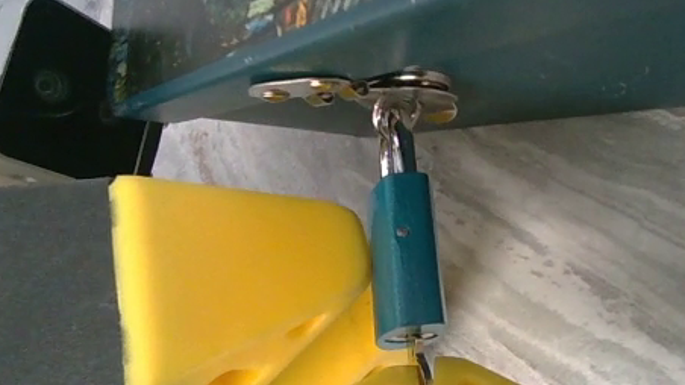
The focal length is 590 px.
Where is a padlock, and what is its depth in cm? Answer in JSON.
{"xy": [406, 279], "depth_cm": 8.8}
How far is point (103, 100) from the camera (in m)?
0.158
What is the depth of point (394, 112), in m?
0.099
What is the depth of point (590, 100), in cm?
11.1
